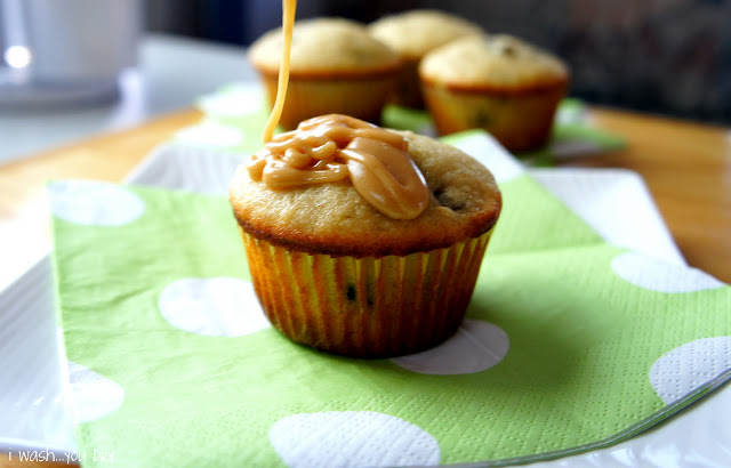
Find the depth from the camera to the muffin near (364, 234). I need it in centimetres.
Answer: About 27.4 centimetres.
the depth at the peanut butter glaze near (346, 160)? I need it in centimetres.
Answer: Its depth is about 28.1 centimetres.
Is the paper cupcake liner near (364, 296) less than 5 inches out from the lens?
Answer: No
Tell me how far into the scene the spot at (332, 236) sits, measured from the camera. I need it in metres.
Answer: Approximately 0.275 metres.
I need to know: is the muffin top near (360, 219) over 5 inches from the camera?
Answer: Yes
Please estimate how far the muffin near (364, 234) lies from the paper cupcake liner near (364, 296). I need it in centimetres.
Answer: 1.9 centimetres
